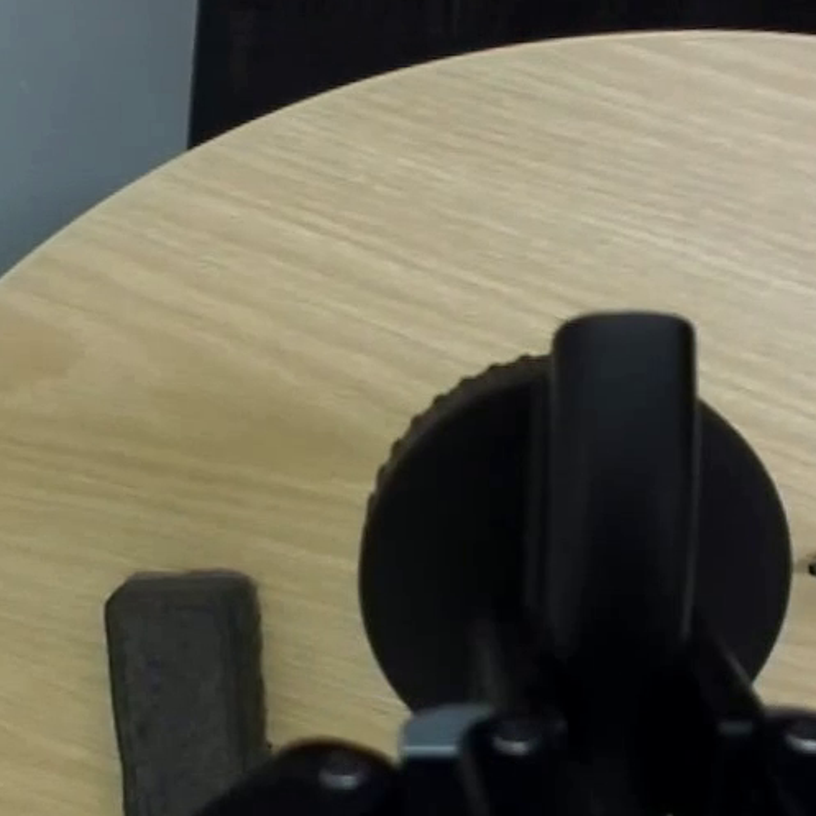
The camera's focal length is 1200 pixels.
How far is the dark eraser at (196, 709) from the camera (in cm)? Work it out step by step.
Physical size ≈ 5.4 cm
Endpoints: (114, 716), (263, 704)
Size in the image = √((263 − 114)² + (716 − 704)²) = 149 px
Distance = focal length × physical size / size in the image = 1200 × 5.4 / 149 = 43.5 cm
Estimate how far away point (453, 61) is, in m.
0.393
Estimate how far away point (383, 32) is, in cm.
106.7
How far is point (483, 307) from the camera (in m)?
0.408
